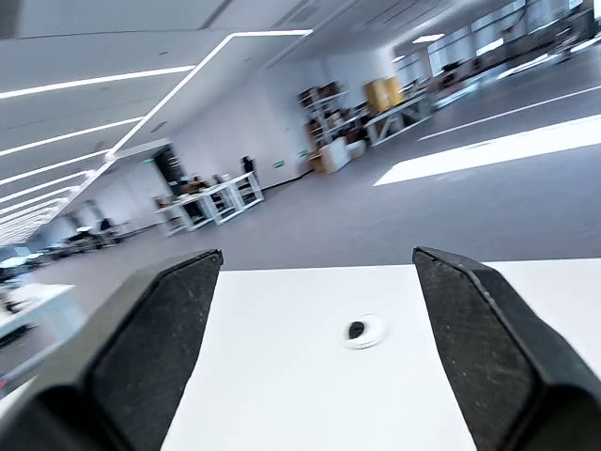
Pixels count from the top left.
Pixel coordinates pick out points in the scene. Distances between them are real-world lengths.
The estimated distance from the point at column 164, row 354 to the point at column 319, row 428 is 229 mm.
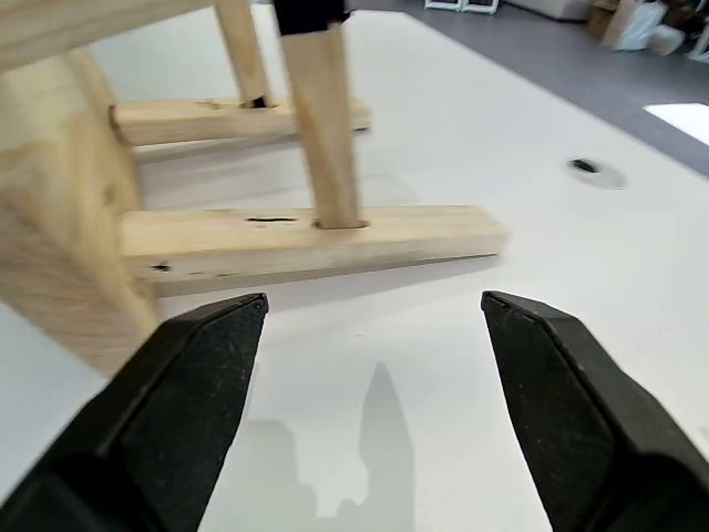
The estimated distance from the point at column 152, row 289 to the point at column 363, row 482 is 143 mm.
